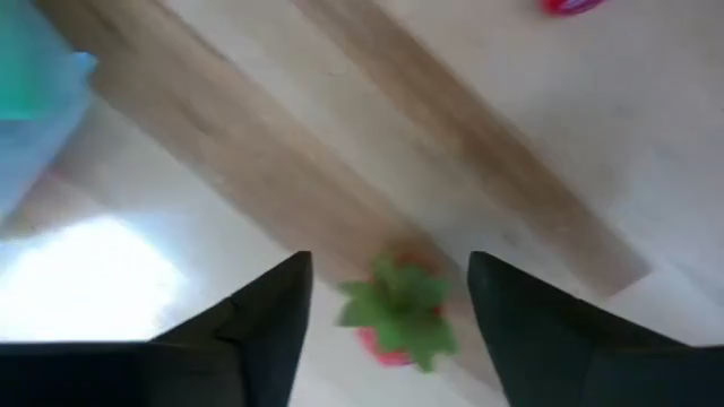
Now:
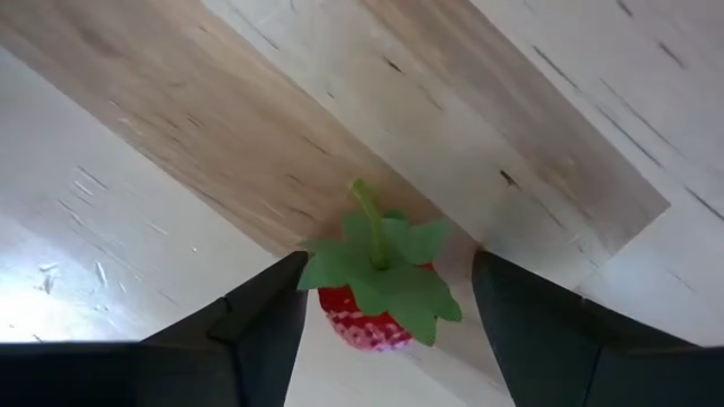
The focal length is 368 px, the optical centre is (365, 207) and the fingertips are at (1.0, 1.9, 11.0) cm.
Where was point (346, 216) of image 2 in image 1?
[378, 261]
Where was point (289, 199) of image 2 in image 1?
[337, 245]
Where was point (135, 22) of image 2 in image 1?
[224, 109]
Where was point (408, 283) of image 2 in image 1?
[418, 323]
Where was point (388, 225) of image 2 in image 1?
[410, 274]
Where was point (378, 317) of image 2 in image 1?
[394, 350]
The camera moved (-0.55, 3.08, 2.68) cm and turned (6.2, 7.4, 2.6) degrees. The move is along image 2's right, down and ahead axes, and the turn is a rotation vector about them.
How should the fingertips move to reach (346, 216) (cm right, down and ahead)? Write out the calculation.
Same point in image 1: (378, 261)
Lens distortion: small
With the camera's turn undone = (378, 261) rotated by (-6.2, -7.4, -2.6) degrees = (334, 303)
Disparity in y = 303 − 216 = 87 px
Pixels from centre = 303 − 207 = 96 px
Depth = (focal length × move down − pixels from centre × move ahead) / disparity = (368 × 3.08 − 96 × 2.68) / 87 = (1133.44 − 257.28) / 87 = 876.16 / 87 = 10.1 cm
Right of the camera = (x − centre x) × depth / focal length = (346 − 365) × 10.1 / 368 = -0.5 cm
Down from the camera = (y − centre y) × depth / focal length = (216 − 207) × 10.1 / 368 = 0.2 cm
From the fingertips = (right, down, depth) − fingertips = (-0.5, 0.2, 10.1) − (1.0, 1.9, 11.0) = (-1.5, -1.7, -0.9) cm
Between the fingers? no
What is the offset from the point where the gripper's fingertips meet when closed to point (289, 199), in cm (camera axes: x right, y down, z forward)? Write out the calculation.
Same point in image 1: (337, 245)
Lens distortion: small
With the camera's turn undone = (337, 245) rotated by (-6.2, -7.4, -2.6) degrees = (290, 289)
Disparity in y = 289 − 199 = 90 px
Pixels from centre = 289 − 207 = 82 px
Depth = (focal length × move down − pixels from centre × move ahead) / disparity = (368 × 3.08 − 82 × 2.68) / 90 = (1133.44 − 219.76) / 90 = 913.68 / 90 = 10.2 cm
Right of the camera = (x − centre x) × depth / focal length = (289 − 365) × 10.2 / 368 = -2.1 cm
Down from the camera = (y − centre y) × depth / focal length = (199 − 207) × 10.2 / 368 = -0.2 cm
From the fingertips = (right, down, depth) − fingertips = (-2.1, -0.2, 10.2) − (1.0, 1.9, 11.0) = (-3.1, -2.1, -0.8) cm
Between the fingers? no
